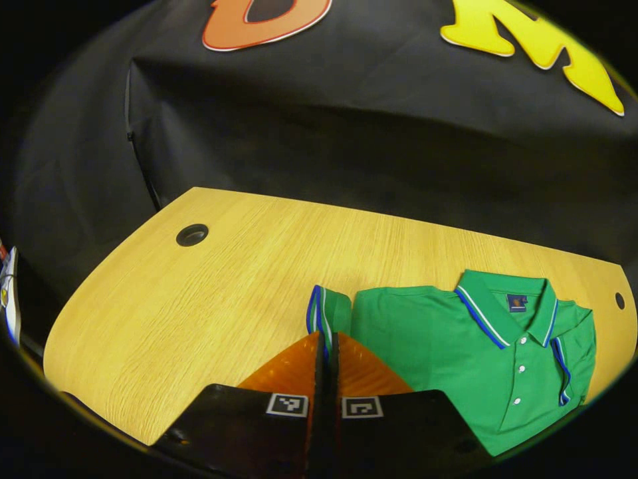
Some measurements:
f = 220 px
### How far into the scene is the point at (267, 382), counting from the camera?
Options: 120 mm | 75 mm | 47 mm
75 mm

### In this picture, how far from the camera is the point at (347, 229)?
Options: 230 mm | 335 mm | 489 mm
335 mm

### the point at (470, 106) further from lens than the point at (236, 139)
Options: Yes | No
No

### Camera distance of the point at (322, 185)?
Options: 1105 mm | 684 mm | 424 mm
424 mm

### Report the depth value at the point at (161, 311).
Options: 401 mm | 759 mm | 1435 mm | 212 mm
212 mm

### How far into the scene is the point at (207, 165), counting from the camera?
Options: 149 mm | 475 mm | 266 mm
475 mm

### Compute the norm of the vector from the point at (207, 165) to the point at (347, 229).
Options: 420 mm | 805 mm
420 mm

